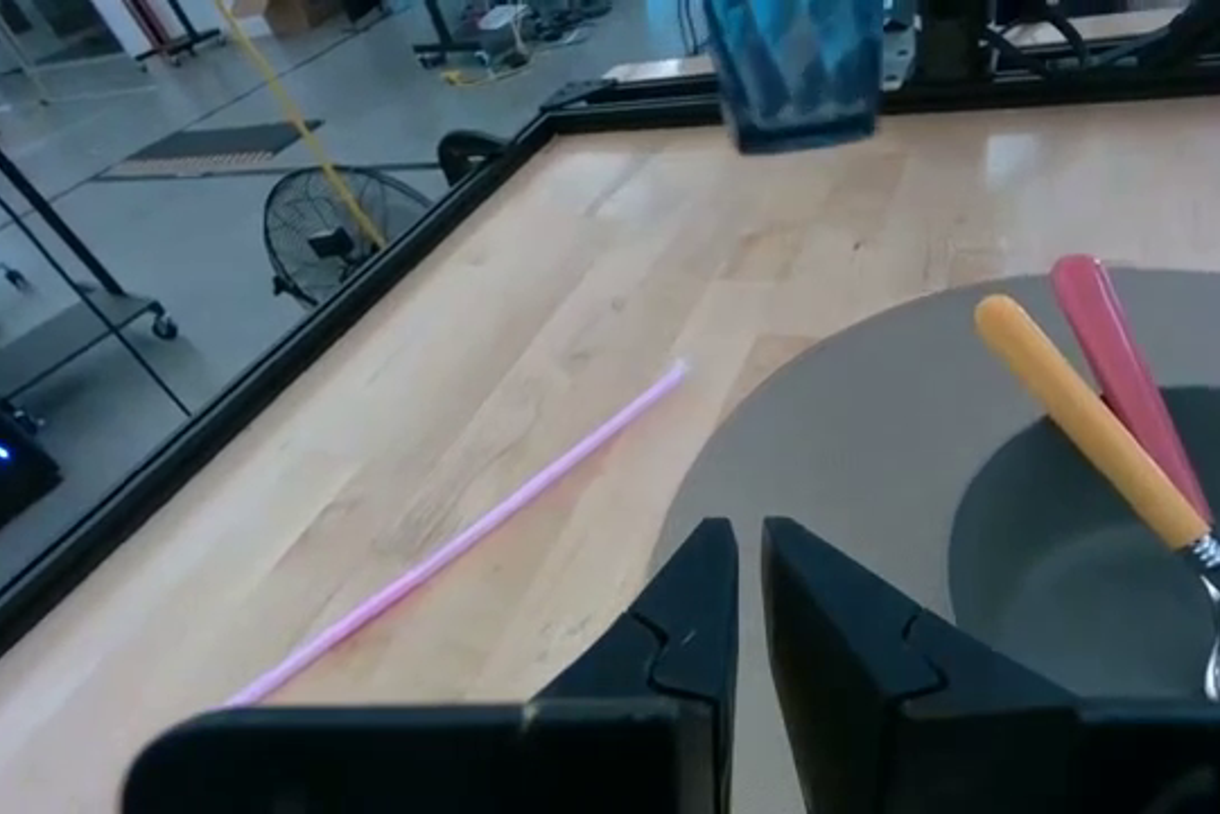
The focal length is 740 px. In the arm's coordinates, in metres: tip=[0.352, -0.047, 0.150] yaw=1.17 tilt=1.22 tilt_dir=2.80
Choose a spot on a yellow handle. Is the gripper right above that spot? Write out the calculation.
Yellow handle: at (1155, 496)
Where the gripper would land: below the picture
Error right in the picture ≈ 0.124 m
Error up in the picture ≈ 0.083 m
Picture right, in the arm's axes = (cos(yaw), sin(yaw)) = (cos(1.17), sin(1.17)) = (0.390, 0.921)
Picture up, in the arm's axes = (-sin(yaw), cos(yaw)) = (-0.921, 0.390)
Move = error right × picture right + error up × picture up = 0.124 × (0.390, 0.921) + 0.083 × (-0.921, 0.390) = (-0.028, 0.147) m
New position = tip + move = (0.352, -0.047) + (-0.028, 0.147) = (0.324, 0.100) m
Length of the move = √((-0.028)² + 0.147²) = 0.150 m
Lined up (within 0.02 m)? 0.150 ≥ 0.02, so no
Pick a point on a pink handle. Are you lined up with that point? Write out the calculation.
Pink handle: at (1085, 295)
Where the gripper would land: below the picture
Error right in the picture ≈ 0.120 m
Error up in the picture ≈ 0.141 m
Picture right, in the arm's axes = (cos(yaw), sin(yaw)) = (cos(1.17), sin(1.17)) = (0.390, 0.921)
Picture up, in the arm's axes = (-sin(yaw), cos(yaw)) = (-0.921, 0.390)
Move = error right × picture right + error up × picture up = 0.120 × (0.390, 0.921) + 0.141 × (-0.921, 0.390) = (-0.083, 0.166) m
New position = tip + move = (0.352, -0.047) + (-0.083, 0.166) = (0.269, 0.119) m
Length of the move = √((-0.083)² + 0.166²) = 0.186 m
Lined up (within 0.02 m)? 0.186 ≥ 0.02, so no
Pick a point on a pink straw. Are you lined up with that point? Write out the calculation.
Pink straw: at (588, 444)
Where the gripper would land: below the picture
Error right in the picture ≈ -0.081 m
Error up in the picture ≈ 0.204 m
Picture right, in the arm's axes = (cos(yaw), sin(yaw)) = (cos(1.17), sin(1.17)) = (0.390, 0.921)
Picture up, in the arm's axes = (-sin(yaw), cos(yaw)) = (-0.921, 0.390)
Move = error right × picture right + error up × picture up = -0.081 × (0.390, 0.921) + 0.204 × (-0.921, 0.390) = (-0.219, 0.005) m
New position = tip + move = (0.352, -0.047) + (-0.219, 0.005) = (0.133, -0.042) m
Length of the move = √((-0.219)² + 0.005²) = 0.219 m
Lined up (within 0.02 m)? 0.219 ≥ 0.02, so no
